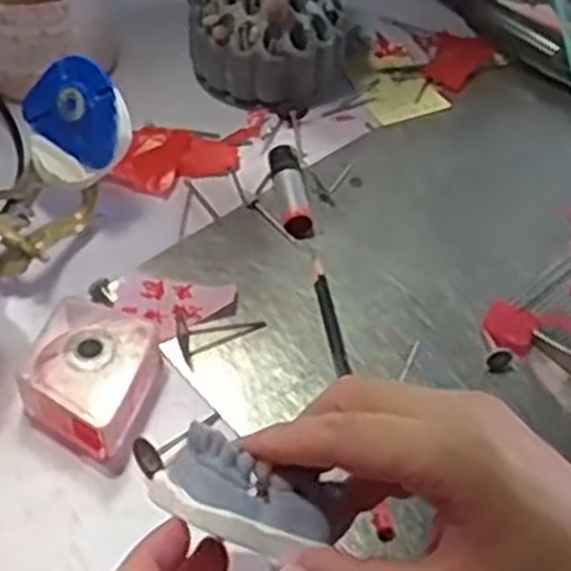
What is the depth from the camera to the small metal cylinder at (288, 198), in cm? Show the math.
Opposite edges: (281, 144), (300, 240)
True size parallel to the image plane ≈ 5.8 cm
Apparent size = √((300 − 281)² + (240 − 144)²) = 98 px
Focal length ≈ 910 px
Distance from the camera = focal length × true size ÷ apparent size = 910 × 5.8 ÷ 98 = 53.9 cm
